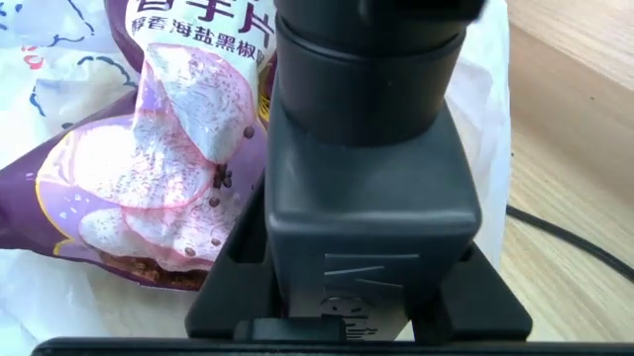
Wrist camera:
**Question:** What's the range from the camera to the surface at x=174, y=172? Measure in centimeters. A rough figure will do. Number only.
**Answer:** 12

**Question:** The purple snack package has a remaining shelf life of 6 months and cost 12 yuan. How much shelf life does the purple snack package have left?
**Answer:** It has 6 months of shelf life left.

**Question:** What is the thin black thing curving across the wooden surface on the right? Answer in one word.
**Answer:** Cable

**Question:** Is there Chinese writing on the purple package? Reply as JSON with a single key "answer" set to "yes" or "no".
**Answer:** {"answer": "yes"}

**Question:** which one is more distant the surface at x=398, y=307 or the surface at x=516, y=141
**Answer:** surface at x=516, y=141

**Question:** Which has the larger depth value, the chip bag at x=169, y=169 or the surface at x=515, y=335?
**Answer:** chip bag at x=169, y=169

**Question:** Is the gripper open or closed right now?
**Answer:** The gripper looks closed around a dark object.

